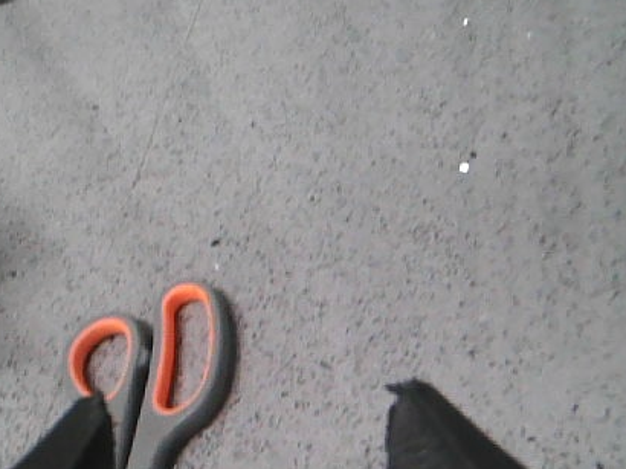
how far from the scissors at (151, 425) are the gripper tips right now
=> 18.5 centimeters
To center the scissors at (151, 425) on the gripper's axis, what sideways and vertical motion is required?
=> 3.9 centimeters to the left, 9.9 centimeters down
